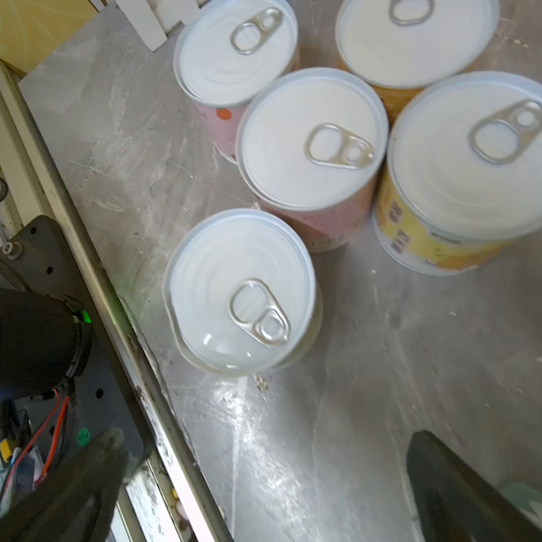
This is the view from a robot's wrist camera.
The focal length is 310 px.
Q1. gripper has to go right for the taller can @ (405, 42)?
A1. yes

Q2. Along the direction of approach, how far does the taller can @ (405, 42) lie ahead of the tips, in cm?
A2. Around 12.4 centimetres forward.

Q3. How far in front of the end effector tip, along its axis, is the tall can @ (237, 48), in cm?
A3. Around 14.9 centimetres to go.

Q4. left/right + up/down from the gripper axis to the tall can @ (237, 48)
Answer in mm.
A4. The sideways and vertical offset from the gripper's axis to the tall can @ (237, 48) is 14 millimetres to the left and 118 millimetres up.

